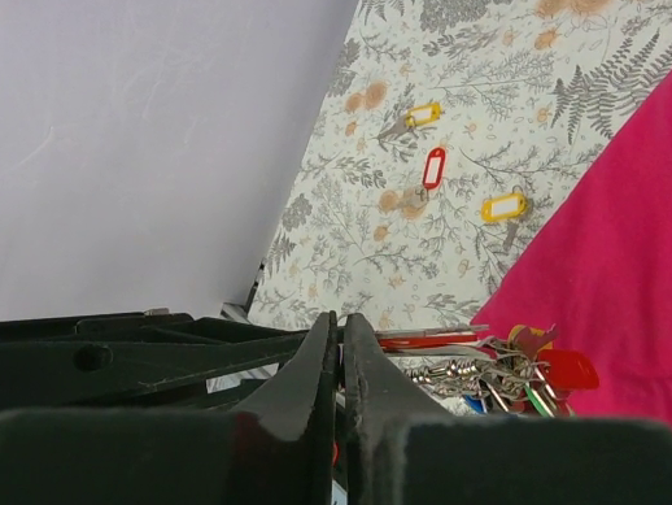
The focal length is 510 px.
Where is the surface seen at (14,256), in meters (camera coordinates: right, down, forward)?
(-0.402, 0.005, 0.638)

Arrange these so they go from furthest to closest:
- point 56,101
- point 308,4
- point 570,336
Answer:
1. point 308,4
2. point 56,101
3. point 570,336

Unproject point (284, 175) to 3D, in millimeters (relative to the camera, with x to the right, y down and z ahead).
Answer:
(-83, -124, 832)

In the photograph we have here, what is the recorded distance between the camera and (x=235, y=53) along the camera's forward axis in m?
0.732

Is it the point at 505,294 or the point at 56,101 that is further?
the point at 56,101

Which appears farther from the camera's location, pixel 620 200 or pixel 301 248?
pixel 301 248

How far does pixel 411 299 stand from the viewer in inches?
21.41

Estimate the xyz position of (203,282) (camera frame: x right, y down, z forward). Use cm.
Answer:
(-20.8, 4.7, 80.0)

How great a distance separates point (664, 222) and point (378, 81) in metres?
0.411

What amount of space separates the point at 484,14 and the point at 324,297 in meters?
0.378

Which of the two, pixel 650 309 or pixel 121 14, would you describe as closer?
pixel 650 309

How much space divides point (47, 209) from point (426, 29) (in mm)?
525

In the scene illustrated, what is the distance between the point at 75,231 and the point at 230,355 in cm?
60.7

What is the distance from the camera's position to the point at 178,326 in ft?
0.646

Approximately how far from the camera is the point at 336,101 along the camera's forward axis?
0.730 m

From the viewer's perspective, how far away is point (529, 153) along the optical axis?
1.569 feet

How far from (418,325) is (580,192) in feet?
0.672

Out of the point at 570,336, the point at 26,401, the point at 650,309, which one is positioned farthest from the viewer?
the point at 570,336

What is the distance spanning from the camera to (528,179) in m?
0.473

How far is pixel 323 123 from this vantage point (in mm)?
739

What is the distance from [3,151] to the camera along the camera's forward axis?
23.70 inches

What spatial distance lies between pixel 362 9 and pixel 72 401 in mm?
719

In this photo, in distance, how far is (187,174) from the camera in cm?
73.9
